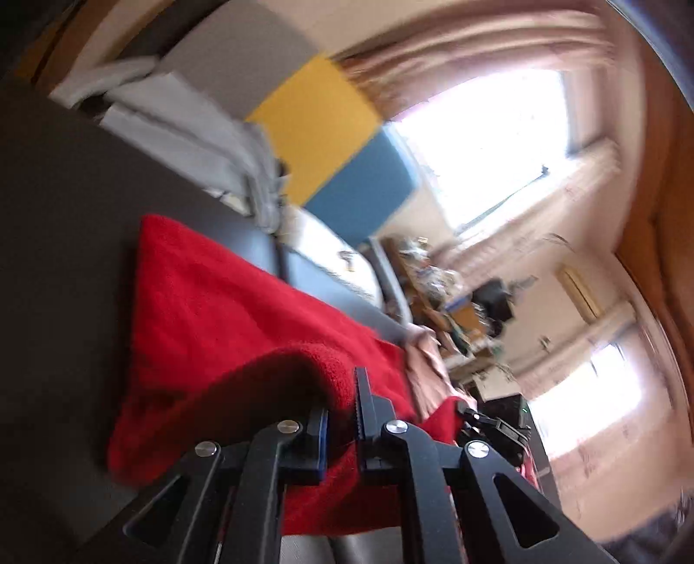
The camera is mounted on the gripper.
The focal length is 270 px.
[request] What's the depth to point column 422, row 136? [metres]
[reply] Around 1.173 m.
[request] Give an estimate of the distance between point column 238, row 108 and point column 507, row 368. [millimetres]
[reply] Close to 3383 mm.
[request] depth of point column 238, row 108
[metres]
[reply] 0.616 m or so.
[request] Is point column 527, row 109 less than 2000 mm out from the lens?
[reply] yes
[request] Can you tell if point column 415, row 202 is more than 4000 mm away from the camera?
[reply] no
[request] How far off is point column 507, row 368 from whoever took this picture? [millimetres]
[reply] It's about 2678 mm away.
